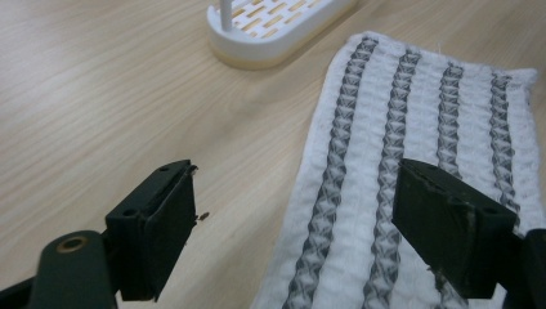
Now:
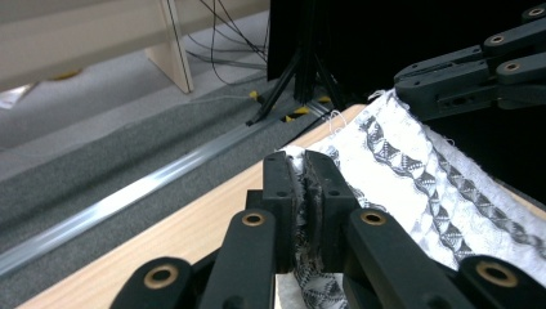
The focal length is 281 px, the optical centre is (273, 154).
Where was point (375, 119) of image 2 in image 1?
moved
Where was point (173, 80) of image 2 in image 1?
out of view
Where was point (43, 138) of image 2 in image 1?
out of view
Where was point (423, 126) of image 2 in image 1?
moved
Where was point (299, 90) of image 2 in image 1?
out of view
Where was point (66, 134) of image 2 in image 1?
out of view
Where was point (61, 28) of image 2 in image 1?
out of view
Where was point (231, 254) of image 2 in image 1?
on the gripper
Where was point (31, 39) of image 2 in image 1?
out of view
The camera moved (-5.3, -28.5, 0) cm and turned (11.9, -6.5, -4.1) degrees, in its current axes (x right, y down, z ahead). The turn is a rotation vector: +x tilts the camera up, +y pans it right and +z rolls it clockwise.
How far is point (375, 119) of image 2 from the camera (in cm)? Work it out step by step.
In image 1: it moved, so can't triangulate
Depth ≈ 13.9 cm
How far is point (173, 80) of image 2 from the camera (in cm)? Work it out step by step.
In image 1: out of view, so can't triangulate
Depth ≈ 168.7 cm
